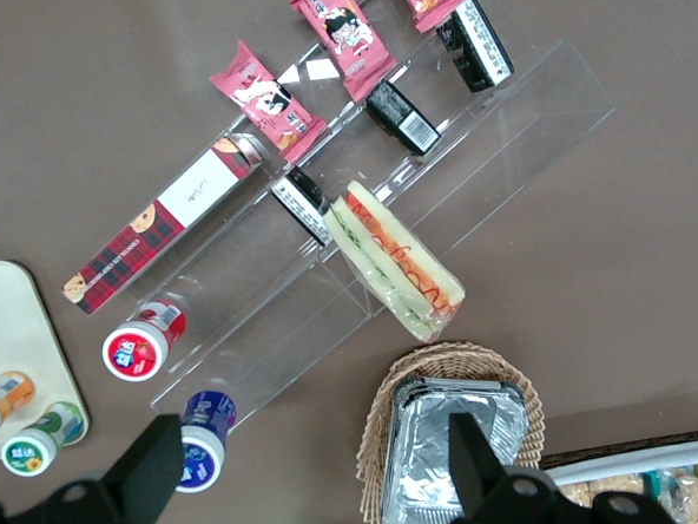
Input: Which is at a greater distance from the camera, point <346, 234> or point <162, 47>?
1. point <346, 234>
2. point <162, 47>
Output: 2. point <162, 47>
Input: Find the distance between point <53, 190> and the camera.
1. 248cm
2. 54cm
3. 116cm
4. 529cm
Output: 2. 54cm
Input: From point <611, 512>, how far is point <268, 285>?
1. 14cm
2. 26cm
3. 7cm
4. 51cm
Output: 4. 51cm
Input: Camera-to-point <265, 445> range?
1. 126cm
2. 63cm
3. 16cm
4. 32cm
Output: 2. 63cm
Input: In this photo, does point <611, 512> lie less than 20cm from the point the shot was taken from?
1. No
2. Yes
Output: 2. Yes
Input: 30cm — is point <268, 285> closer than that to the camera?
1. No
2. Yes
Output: 1. No
